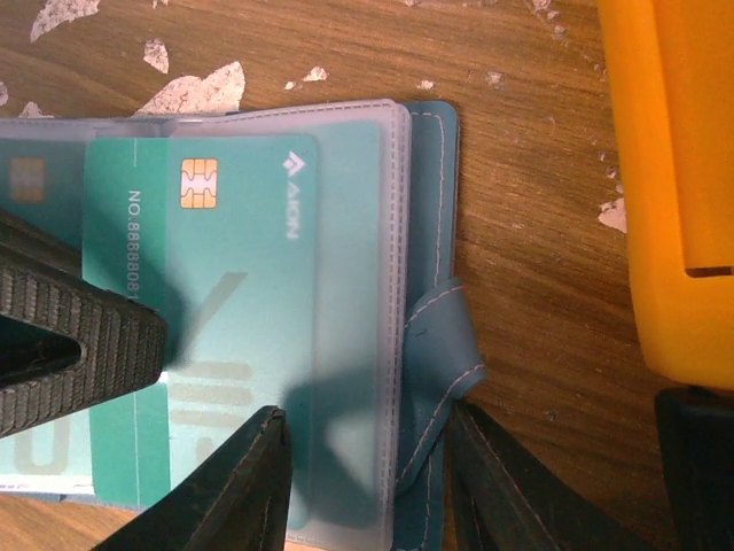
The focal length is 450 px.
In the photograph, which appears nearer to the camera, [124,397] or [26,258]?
[26,258]

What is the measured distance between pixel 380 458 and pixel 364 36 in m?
0.097

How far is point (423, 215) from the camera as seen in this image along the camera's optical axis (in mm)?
99

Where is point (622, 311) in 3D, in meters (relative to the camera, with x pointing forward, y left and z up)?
(0.094, -0.053, -0.007)

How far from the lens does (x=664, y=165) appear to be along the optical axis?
0.208ft

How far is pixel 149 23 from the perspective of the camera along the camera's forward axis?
0.123 meters

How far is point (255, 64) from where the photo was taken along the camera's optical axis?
0.377ft

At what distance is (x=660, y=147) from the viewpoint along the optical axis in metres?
0.064

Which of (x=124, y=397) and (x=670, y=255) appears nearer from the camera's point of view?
(x=670, y=255)

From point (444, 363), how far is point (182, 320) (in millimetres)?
58

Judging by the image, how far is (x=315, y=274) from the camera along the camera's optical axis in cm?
9.4

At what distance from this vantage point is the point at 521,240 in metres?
0.099

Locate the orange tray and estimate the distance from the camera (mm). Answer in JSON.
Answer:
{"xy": [677, 183], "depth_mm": 62}

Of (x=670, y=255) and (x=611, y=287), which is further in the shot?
(x=611, y=287)

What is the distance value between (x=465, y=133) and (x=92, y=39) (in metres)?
0.110

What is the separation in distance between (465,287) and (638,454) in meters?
0.049

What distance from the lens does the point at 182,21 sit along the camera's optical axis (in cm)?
12.0

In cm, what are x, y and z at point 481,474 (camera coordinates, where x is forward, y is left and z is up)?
(7.8, -2.0, -3.4)
